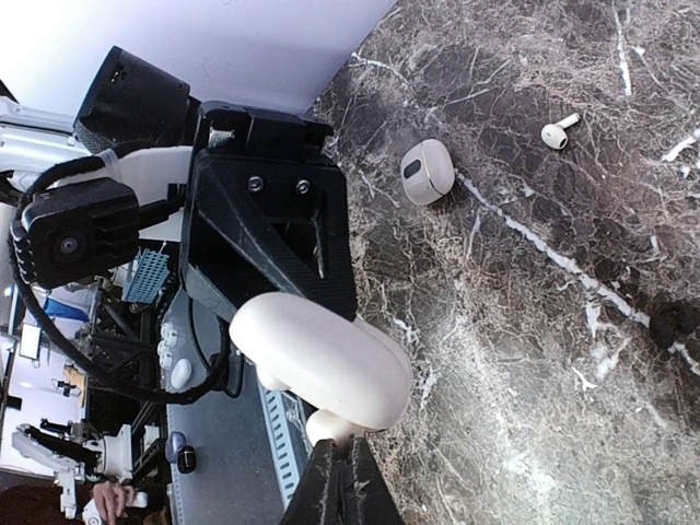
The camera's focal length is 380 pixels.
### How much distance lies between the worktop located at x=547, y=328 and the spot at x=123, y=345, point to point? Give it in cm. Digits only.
358.2

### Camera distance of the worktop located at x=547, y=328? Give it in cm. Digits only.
19.7

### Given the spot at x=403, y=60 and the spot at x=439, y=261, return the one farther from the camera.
spot at x=403, y=60

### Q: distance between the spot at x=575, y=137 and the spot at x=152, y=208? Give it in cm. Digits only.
25.5

